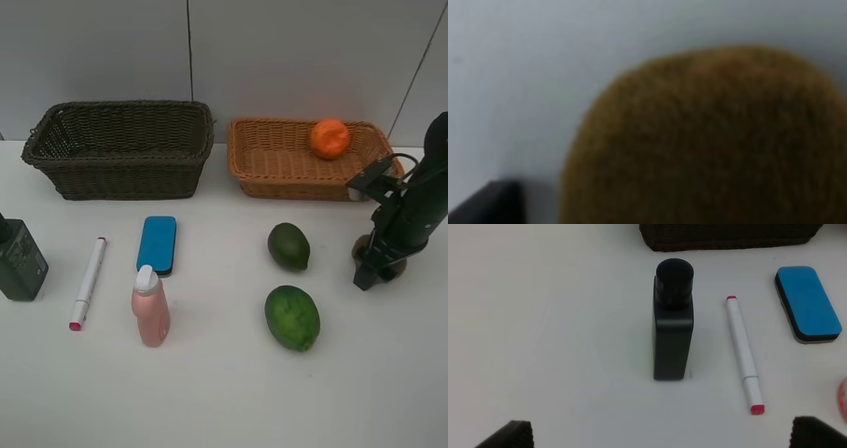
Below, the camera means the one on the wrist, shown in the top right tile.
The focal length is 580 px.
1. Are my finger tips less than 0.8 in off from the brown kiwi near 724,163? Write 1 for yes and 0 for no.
0
